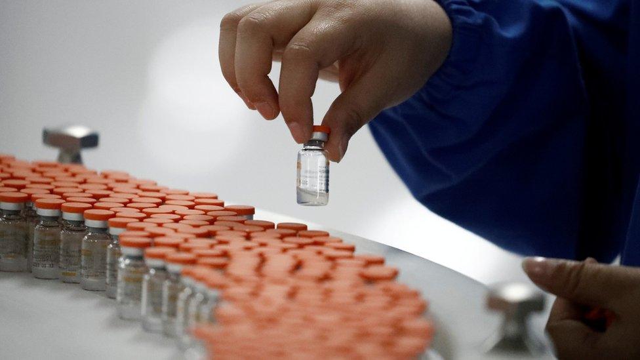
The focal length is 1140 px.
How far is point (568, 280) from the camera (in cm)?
43.9
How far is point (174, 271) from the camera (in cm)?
47.2
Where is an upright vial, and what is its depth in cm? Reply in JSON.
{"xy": [154, 287], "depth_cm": 47.5}
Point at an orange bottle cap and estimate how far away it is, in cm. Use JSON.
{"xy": [379, 273], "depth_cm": 47.3}
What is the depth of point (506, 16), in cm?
59.9
